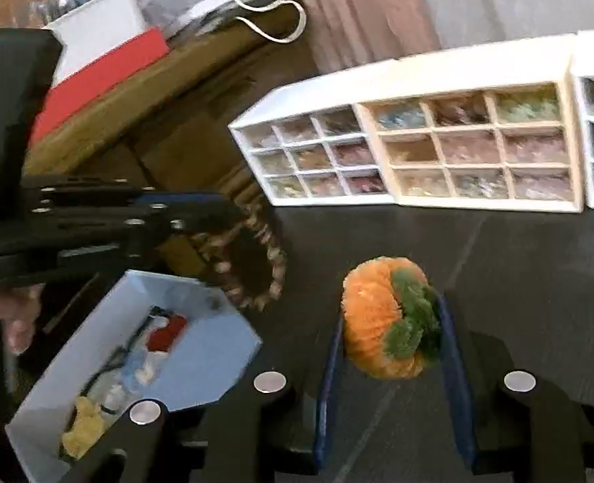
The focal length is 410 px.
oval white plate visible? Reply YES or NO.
NO.
Judging from the image, how far is the spot at column 502, row 412 from the spot at column 46, row 188, in inches? Digits only.
9.6
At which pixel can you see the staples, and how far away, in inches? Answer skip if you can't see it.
skip
